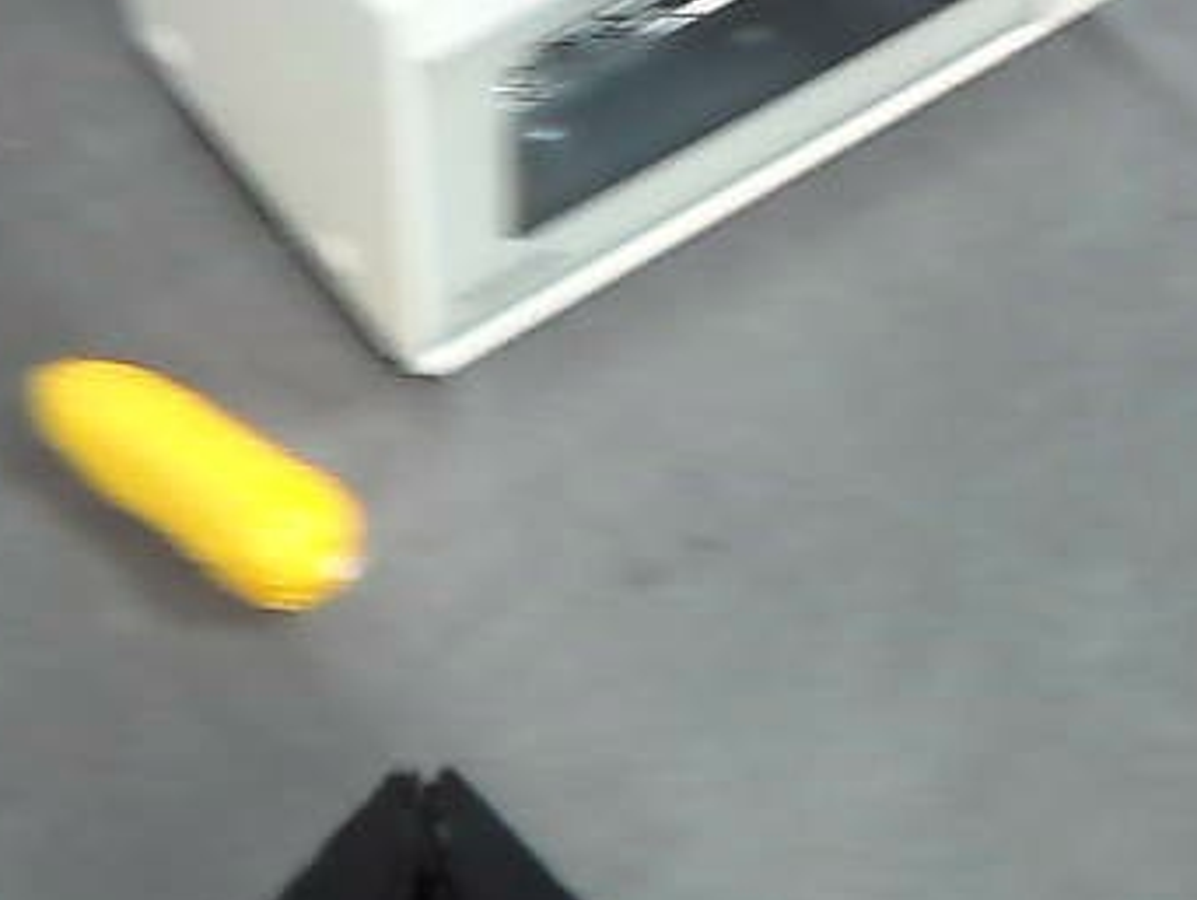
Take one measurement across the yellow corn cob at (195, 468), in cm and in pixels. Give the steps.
True span ~ 4.7 cm
Edge pixels: (158, 530), (229, 414)
Span in pixels = sqrt((229 - 158)**2 + (530 - 414)**2) = 136 px
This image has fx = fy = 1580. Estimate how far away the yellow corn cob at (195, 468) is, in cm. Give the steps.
Depth = focal length * true span / span in pixels = 1580 * 4.7 / 136 = 54.6 cm
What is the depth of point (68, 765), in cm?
52.1
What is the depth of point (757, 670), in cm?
52.8
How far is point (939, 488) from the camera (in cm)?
56.1
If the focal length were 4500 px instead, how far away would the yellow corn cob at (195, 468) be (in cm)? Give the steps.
Depth = focal length * true span / span in pixels = 4500 * 4.7 / 136 = 155.5 cm
